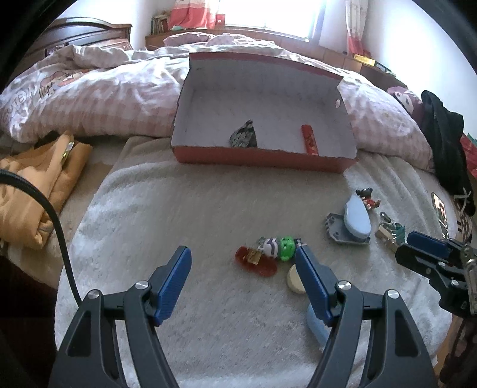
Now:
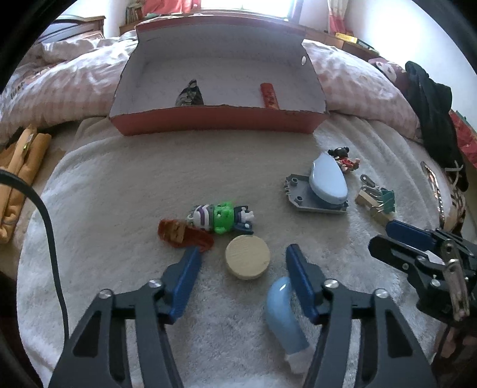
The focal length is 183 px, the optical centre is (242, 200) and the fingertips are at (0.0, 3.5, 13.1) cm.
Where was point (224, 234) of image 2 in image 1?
[287, 261]
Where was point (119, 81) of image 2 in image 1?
[177, 110]
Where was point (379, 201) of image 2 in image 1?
[393, 234]
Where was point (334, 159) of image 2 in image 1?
[360, 199]
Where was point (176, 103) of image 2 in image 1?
[232, 140]
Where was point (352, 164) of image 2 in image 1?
[374, 203]
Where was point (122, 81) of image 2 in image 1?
[179, 110]
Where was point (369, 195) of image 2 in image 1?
[386, 230]
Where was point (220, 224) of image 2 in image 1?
[285, 254]
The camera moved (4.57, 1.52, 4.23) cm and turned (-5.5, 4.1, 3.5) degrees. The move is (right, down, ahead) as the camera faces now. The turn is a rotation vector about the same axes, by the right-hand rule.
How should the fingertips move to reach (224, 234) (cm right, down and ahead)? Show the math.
Same point in image 1: (287, 261)
Lens distortion: small
Without the rotation = (287, 261) rotated by (5.5, -4.1, -3.5) degrees = (275, 239)
Disparity in x = 275 - 224 = 51 px
Pixels from centre = 275 - 242 = 33 px
Depth = (focal length * move right - pixels from centre * move ahead) / disparity = (183 * 4.57 - 33 * 4.23) / 51 = (836.31 - 139.59) / 51 = 696.72 / 51 = 13.7 cm
Right of the camera = (x - centre x) * depth / focal length = (224 - 242) * 13.7 / 183 = -1.3 cm
Down from the camera = (y - centre y) * depth / focal length = (234 - 200) * 13.7 / 183 = 2.5 cm
From the fingertips = (right, down, depth) - fingertips = (-1.3, 2.5, 13.7) - (0.0, 3.5, 13.1) = (-1.3, -1.0, 0.6) cm
Would the fingertips close on that exact spot? maybe
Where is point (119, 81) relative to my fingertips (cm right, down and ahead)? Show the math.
Same point in image 1: (177, 110)
Lens distortion: too large to triangulate
Depth by eye ≈ 16.3 cm
Right of the camera ≈ -16.2 cm
Down from the camera ≈ -15.7 cm
From the fingertips = (right, down, depth) - fingertips = (-16.2, -15.7, 16.3) - (0.0, 3.5, 13.1) = (-16.2, -19.2, 3.2) cm
Would the fingertips close on that exact spot? no
